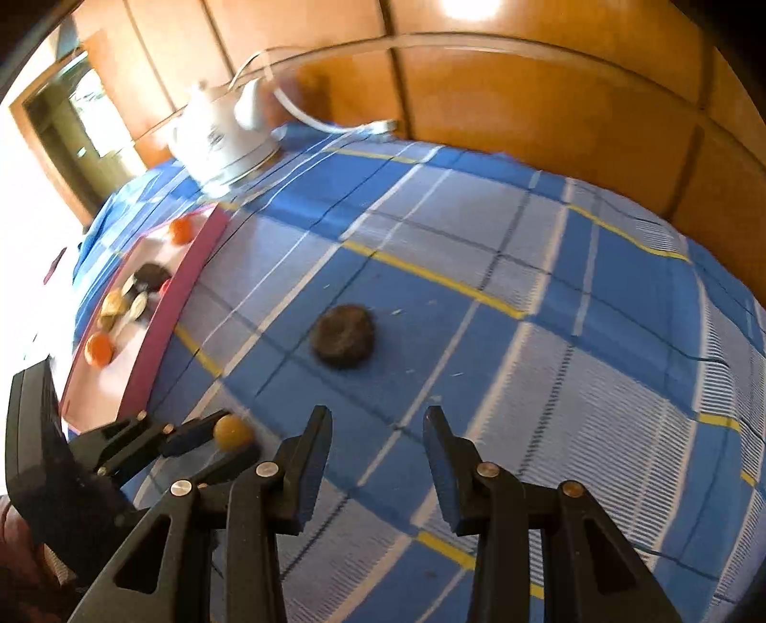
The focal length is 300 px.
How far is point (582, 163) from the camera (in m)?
0.244
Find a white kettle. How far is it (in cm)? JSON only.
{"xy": [221, 139], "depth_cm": 30.2}
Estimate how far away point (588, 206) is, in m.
0.226
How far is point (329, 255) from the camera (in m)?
0.249
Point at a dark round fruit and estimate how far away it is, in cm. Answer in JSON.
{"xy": [341, 338], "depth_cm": 18.0}
